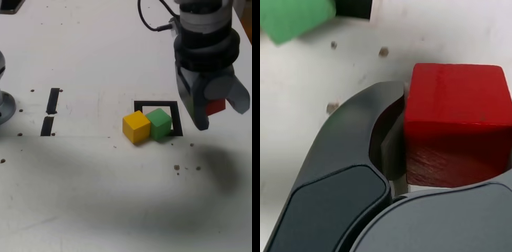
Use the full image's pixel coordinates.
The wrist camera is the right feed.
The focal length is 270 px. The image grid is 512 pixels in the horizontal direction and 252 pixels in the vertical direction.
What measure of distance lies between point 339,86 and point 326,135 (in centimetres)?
13.8

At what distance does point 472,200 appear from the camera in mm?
60

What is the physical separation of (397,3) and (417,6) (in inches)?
0.58

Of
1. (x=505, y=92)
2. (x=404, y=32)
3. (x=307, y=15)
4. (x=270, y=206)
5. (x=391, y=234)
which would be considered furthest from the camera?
(x=270, y=206)

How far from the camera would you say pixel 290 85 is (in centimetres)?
21.4

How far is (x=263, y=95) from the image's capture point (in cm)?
21.5

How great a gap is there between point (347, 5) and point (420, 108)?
0.411 feet

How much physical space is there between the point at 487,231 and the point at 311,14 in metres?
0.145

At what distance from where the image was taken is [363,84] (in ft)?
0.735

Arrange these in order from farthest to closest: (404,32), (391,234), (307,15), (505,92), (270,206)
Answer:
(270,206)
(404,32)
(307,15)
(505,92)
(391,234)

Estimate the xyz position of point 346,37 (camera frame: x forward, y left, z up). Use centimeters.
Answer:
(20.0, 2.9, 6.6)

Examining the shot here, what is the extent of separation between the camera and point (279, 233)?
0.211 ft

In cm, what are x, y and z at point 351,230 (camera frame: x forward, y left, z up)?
(6.3, 0.8, -2.4)

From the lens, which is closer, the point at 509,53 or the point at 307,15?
the point at 307,15

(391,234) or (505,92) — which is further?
(505,92)

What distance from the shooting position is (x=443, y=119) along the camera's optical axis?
0.092 metres

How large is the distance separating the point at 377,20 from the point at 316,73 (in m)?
0.062

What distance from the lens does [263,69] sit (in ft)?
0.667

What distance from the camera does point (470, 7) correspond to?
0.664 ft

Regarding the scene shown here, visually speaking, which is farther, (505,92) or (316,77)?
(316,77)

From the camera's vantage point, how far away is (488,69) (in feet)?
0.369

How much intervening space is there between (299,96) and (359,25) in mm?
74

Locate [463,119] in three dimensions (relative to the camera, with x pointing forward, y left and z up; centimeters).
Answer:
(9.1, -2.7, 0.2)
